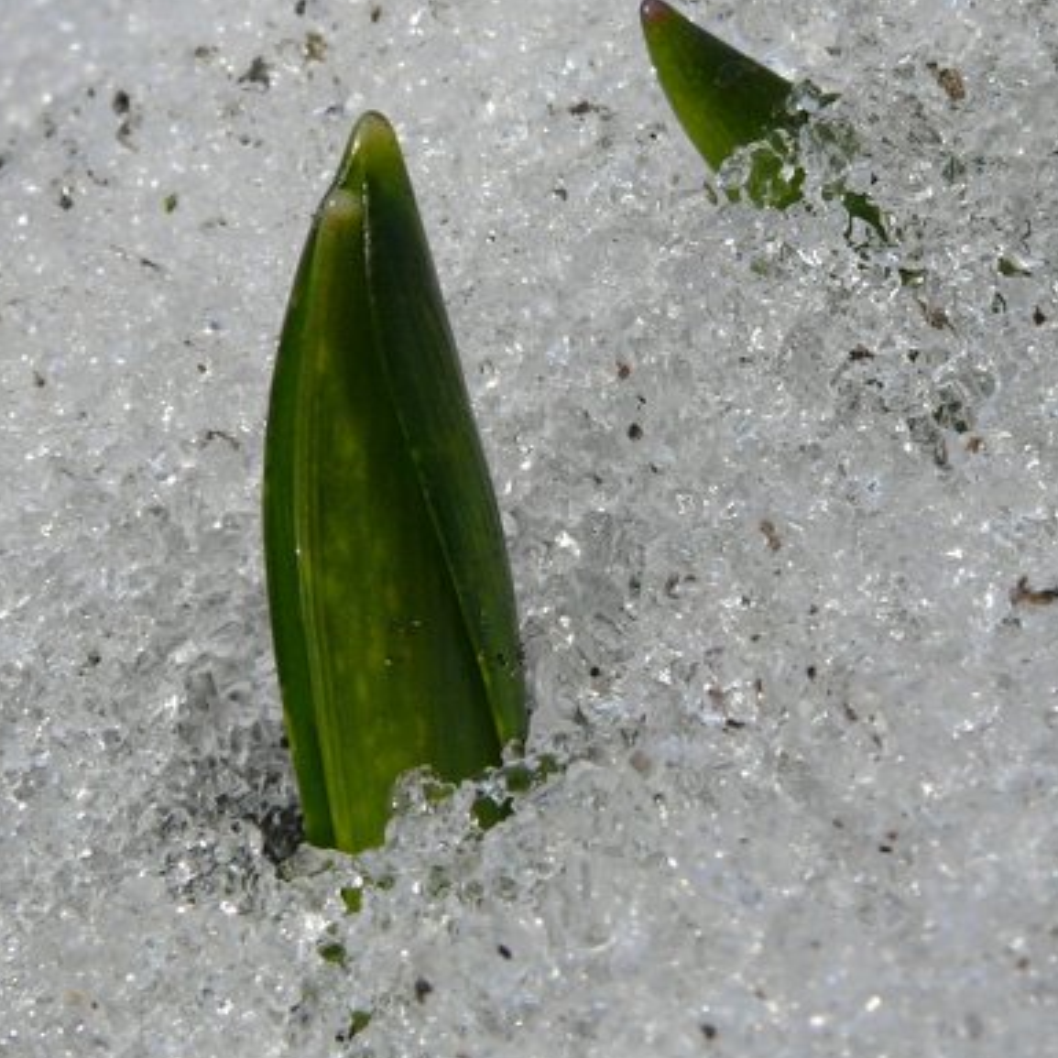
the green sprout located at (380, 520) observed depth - 0.204 m
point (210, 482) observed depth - 0.237 m
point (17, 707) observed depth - 0.231 m
